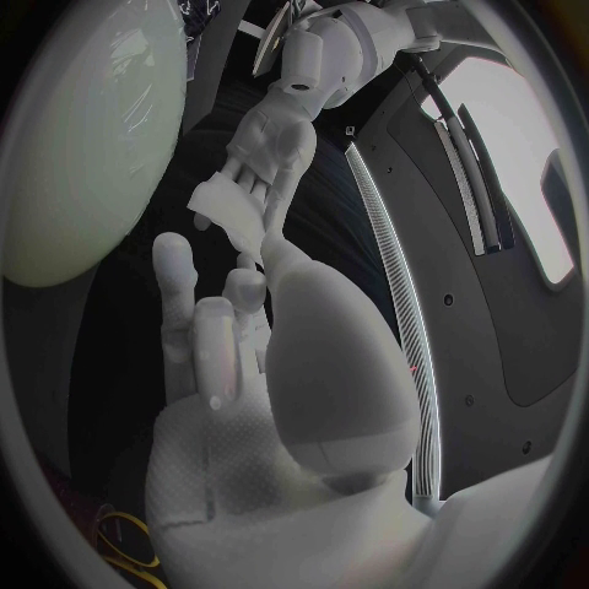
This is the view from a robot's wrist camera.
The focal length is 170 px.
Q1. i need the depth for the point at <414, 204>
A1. 123.7 centimeters

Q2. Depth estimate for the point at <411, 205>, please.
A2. 126.3 centimeters

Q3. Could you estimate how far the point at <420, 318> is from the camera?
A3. 102.7 centimeters

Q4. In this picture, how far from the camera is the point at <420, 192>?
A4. 117.8 centimeters

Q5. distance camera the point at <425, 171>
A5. 111.9 centimeters

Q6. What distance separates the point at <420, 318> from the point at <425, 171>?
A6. 116.0 centimeters

